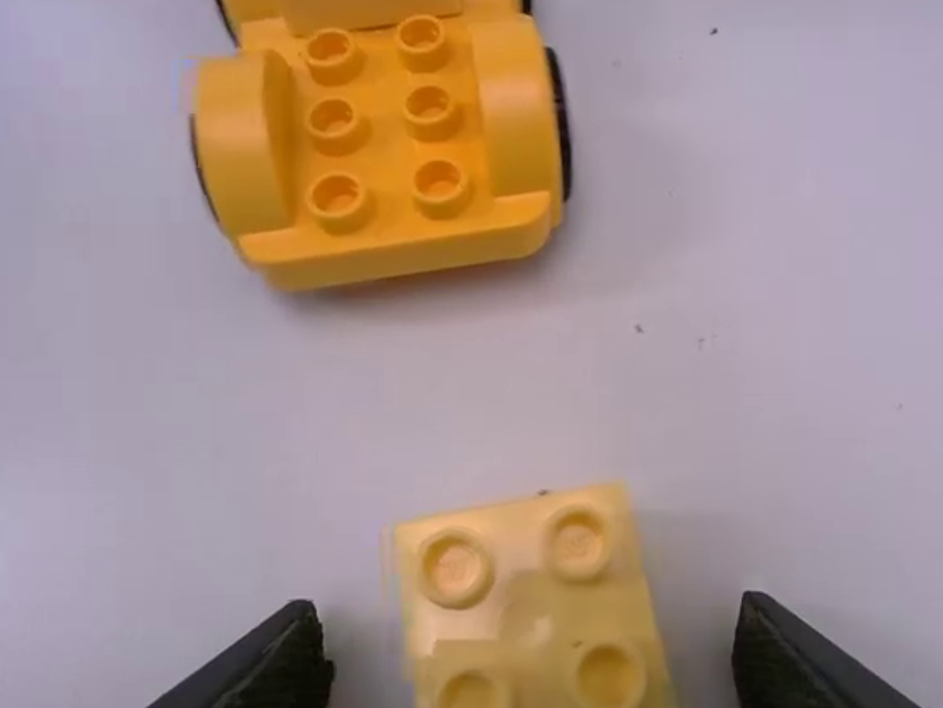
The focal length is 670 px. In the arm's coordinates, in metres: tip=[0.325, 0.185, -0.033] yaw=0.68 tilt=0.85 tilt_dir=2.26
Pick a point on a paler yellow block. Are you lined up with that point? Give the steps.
Paler yellow block: pixel (535, 663)
Spot straight below the gripper: (530, 635)
Error right in the image ≈ 0.000 m
Error up in the image ≈ -0.004 m
Image right, in the arm's axes = (cos(yaw), sin(yaw)) = (cos(0.68), sin(0.68)) = (0.778, 0.629)
Image up, in the arm's axes = (-sin(yaw), cos(yaw)) = (-0.629, 0.778)
Move = error right × image right + error up × image up = 0.000 × (0.778, 0.629) + (-0.004) × (-0.629, 0.778) = (0.003, -0.003) m
Target = tip + move = (0.325, 0.185) + (0.003, -0.003) = (0.328, 0.182) m
Length of the move = √(0.003² + (-0.003)²) = 0.004 m
Lined up (within 0.02 m)? 0.004 < 0.02, so yes
